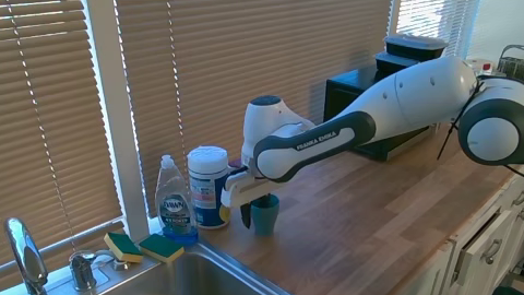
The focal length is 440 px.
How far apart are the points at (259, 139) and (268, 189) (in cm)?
17.1
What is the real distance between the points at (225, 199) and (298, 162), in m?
0.245
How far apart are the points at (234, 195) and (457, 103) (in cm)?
50.2
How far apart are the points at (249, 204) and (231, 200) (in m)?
0.077
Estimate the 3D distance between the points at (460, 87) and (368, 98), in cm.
14.8
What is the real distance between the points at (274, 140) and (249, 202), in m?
0.259
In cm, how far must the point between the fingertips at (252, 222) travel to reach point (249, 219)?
3.9
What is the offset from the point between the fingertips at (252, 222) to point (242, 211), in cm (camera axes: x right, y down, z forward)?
-2.6, -3.0, -4.6
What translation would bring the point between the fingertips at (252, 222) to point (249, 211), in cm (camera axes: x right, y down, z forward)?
-0.9, -3.0, -5.3
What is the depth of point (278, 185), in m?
1.119
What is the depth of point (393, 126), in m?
0.781
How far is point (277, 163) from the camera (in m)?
0.865
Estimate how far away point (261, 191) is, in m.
1.085
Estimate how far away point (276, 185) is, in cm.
111.2
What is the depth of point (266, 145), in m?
0.870
